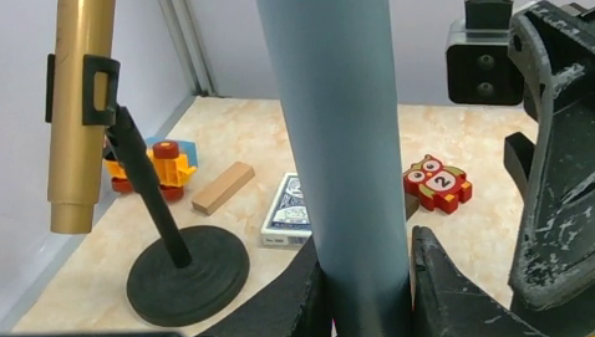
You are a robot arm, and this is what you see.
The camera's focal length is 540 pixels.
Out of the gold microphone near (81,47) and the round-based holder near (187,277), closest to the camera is the gold microphone.
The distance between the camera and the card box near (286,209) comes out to 55.3 cm.
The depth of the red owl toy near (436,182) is 54.3 cm.
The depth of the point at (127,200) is 64.1 cm.
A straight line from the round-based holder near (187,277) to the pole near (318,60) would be 45.7 cm long.
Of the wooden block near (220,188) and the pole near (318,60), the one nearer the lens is the pole.
